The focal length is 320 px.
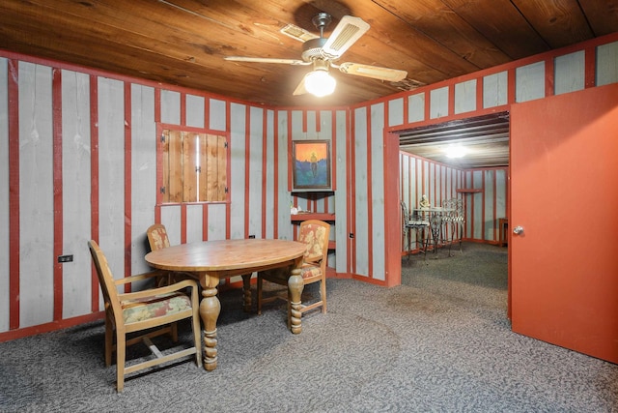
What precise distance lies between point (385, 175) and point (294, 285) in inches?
91.0

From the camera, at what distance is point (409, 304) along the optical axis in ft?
12.5

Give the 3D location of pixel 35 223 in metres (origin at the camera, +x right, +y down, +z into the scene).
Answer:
(-2.63, 0.17, 3.11)

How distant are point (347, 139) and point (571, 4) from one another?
9.87 feet

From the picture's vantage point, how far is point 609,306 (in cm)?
246

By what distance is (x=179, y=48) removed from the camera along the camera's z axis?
2.99 metres

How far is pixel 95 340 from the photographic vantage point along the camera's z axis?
2914 millimetres

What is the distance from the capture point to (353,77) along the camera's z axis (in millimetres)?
3725

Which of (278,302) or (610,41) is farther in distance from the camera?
(278,302)

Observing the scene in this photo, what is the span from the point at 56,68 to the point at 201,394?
3.34 metres

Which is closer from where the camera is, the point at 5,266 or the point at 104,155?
the point at 5,266

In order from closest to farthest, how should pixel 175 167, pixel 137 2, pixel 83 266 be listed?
pixel 137 2 < pixel 83 266 < pixel 175 167

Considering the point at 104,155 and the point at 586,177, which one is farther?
the point at 104,155

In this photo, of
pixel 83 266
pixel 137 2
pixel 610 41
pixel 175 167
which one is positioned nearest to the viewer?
pixel 137 2

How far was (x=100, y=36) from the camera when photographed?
2725mm

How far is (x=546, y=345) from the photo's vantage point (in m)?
2.75

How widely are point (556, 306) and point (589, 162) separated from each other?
1.20 metres

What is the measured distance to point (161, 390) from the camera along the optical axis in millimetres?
2137

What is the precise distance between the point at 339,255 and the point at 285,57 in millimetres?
2978

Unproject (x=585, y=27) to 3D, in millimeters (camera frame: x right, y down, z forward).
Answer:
(2204, -1423, 2580)

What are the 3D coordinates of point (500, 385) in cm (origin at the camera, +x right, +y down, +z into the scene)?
(128, 120, 217)

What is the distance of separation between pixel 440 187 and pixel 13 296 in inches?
358

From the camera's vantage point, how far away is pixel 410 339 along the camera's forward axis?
9.43 feet
